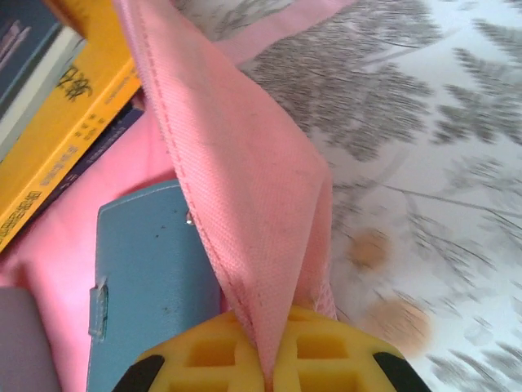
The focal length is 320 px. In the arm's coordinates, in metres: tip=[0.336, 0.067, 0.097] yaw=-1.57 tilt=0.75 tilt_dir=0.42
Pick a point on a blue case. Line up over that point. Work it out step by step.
Blue case: pixel (155, 269)
Spot straight below the gripper: (321, 296)
Offset right in the image: about -0.068 m
Offset up in the image: about 0.015 m
Image right, in the arm's axes = (cos(yaw), sin(yaw)) = (cos(-1.57), sin(-1.57)) = (0.001, -1.000)
Image up, in the arm's axes = (-sin(yaw), cos(yaw)) = (1.000, 0.001)
Move = offset right * image right + offset up * image up = -0.068 * (0.001, -1.000) + 0.015 * (1.000, 0.001) = (0.015, 0.068) m
New position = tip + move = (0.336, 0.067) + (0.015, 0.068) = (0.351, 0.135) m
Length of the move = sqrt(0.015^2 + 0.068^2) = 0.070 m
Lined up to begin with (within 0.02 m)? 0.070 >= 0.02, so no
